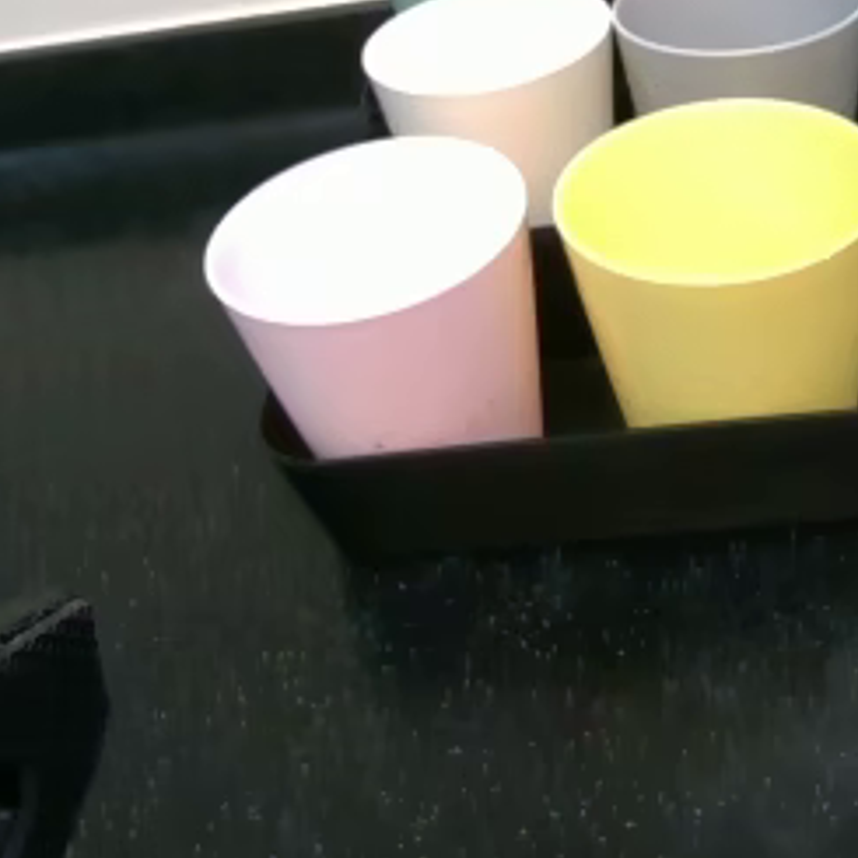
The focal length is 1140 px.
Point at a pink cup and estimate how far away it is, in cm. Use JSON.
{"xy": [369, 253], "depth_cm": 31.2}
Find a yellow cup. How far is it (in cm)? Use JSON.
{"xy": [751, 327], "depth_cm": 25.6}
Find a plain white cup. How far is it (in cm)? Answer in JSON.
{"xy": [509, 106], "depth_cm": 34.0}
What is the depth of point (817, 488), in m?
0.281
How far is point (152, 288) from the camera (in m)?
0.435
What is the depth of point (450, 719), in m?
0.263
